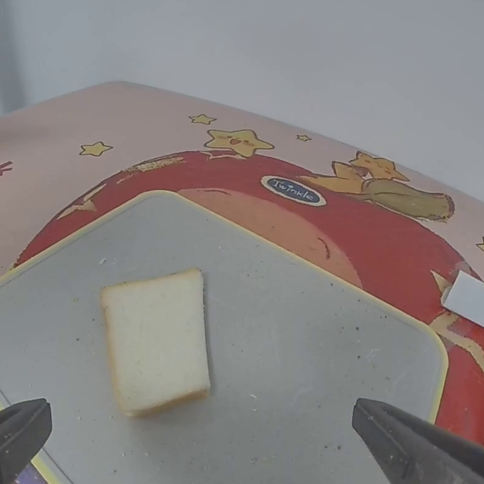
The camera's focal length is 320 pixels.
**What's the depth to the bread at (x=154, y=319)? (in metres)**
0.176

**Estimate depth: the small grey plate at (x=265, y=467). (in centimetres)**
12.6

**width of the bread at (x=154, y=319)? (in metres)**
0.052

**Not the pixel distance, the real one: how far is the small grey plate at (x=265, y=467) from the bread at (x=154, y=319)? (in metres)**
0.095

